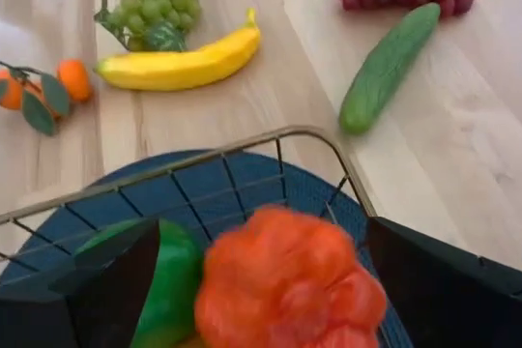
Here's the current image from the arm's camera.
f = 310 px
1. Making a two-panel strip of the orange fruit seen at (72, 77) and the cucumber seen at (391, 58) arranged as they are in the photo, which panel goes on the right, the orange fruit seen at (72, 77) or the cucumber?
the cucumber
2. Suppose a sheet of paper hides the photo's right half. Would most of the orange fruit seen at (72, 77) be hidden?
no
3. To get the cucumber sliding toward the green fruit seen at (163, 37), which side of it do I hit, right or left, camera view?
right
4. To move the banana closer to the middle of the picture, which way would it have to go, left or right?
right
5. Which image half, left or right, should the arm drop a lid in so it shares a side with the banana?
left
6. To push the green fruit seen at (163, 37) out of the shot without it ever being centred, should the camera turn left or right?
right
